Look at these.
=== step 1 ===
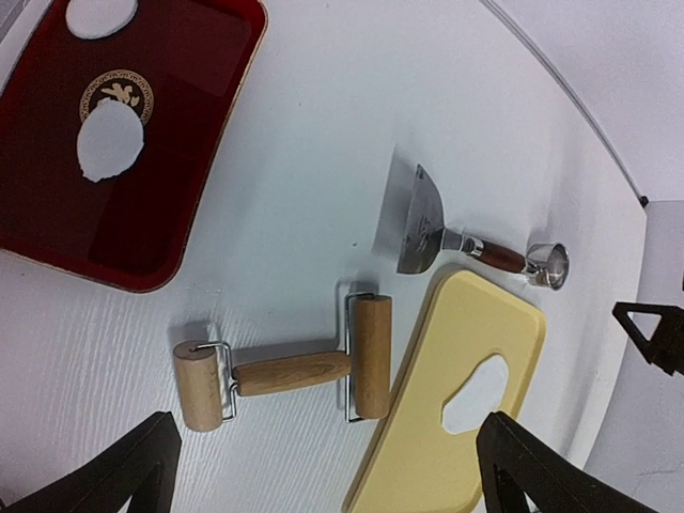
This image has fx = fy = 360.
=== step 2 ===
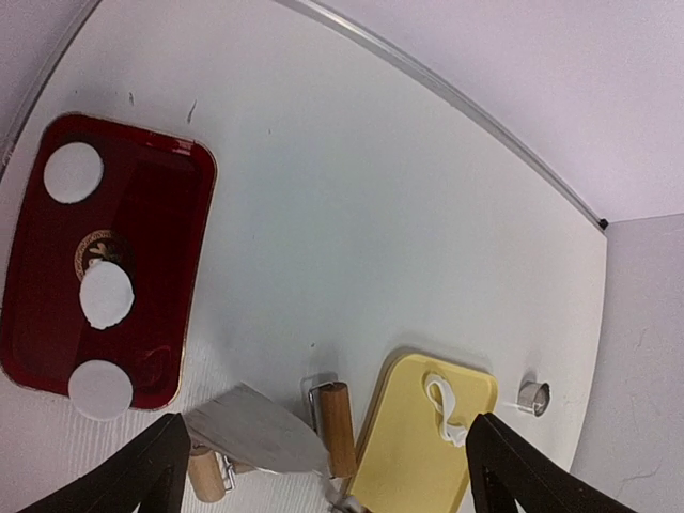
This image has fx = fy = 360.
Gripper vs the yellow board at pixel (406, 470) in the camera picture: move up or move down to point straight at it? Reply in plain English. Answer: The gripper should go down.
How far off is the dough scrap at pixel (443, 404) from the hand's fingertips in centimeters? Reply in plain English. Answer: The fingertips are 39 centimetres from the dough scrap at pixel (443, 404).
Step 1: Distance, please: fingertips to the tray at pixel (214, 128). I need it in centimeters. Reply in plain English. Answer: Estimated at 22 centimetres.
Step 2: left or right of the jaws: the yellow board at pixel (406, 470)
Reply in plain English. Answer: Right, that's it.
